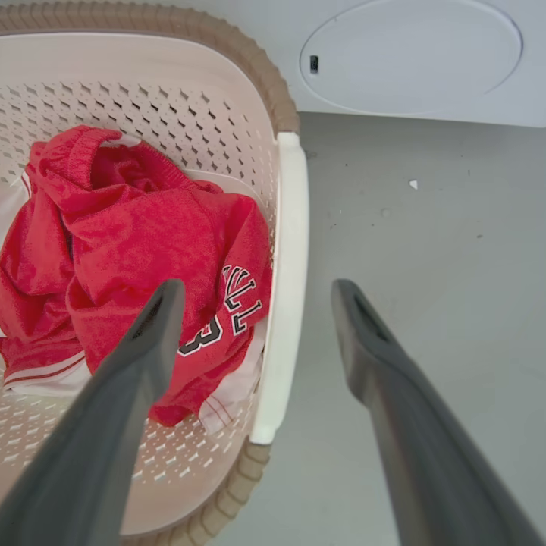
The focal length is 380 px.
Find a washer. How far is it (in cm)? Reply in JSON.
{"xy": [412, 52], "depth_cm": 21.0}
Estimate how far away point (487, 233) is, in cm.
28.9
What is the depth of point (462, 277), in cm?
28.9
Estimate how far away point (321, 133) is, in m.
0.32
